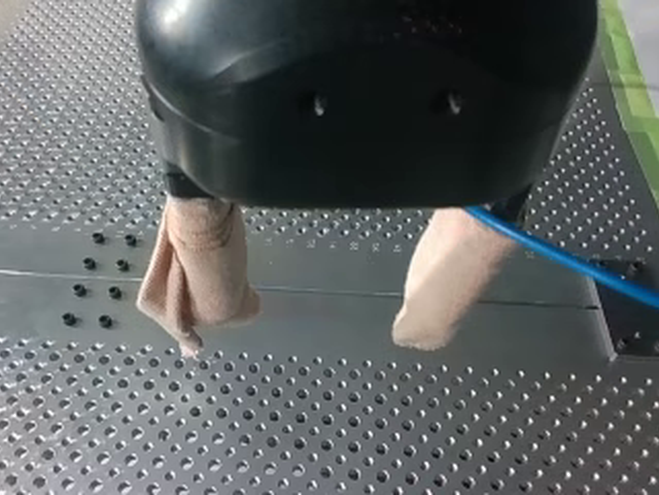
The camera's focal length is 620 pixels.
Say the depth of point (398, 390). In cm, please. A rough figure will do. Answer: 49 cm
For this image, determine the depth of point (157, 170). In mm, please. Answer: 638 mm
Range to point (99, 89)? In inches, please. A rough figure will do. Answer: 28 in
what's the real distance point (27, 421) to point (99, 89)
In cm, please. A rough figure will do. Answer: 41 cm
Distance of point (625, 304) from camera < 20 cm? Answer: No
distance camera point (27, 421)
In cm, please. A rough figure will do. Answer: 45 cm
